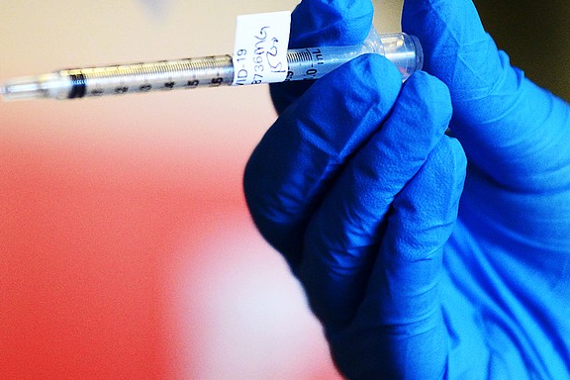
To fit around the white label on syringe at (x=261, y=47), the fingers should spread 1.1 cm.
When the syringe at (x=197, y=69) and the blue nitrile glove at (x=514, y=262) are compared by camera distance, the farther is the blue nitrile glove.
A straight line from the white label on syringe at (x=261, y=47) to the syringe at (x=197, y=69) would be 1.4 cm long.
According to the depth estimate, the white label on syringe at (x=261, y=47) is 18.8 cm from the camera.
